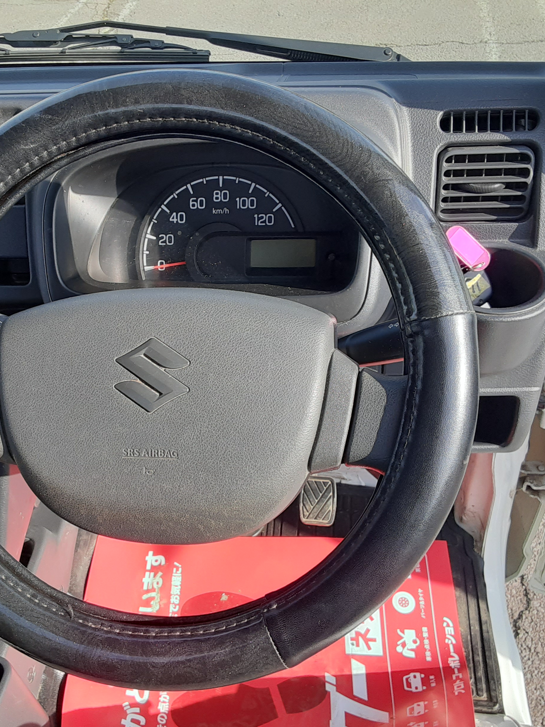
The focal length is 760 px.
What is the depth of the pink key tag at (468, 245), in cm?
60.5
